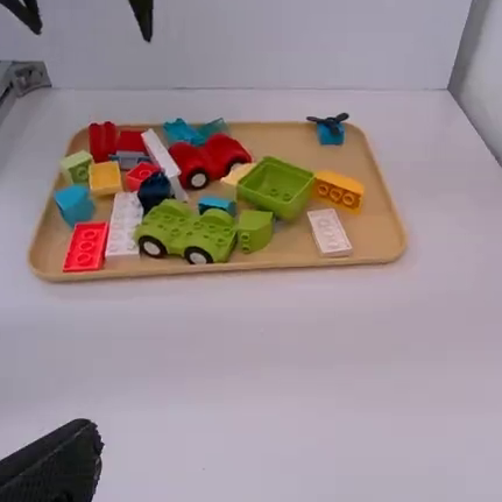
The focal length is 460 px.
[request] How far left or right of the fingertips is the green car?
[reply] Left 13.2cm
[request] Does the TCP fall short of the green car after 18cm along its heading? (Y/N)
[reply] Y
